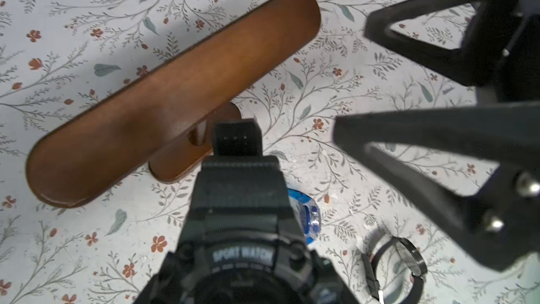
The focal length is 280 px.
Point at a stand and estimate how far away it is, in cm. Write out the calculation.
Location: (174, 90)
Endpoints: (40, 200), (317, 34)
Size in pixels = √((317 - 40)² + (200 - 34)²) = 323 px
Real size ≈ 22.9 cm
Depth = focal length × real size / size in pixels = 280 × 22.9 / 323 = 19.9 cm
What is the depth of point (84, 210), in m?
0.293
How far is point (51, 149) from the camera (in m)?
0.159
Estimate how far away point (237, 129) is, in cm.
11.5
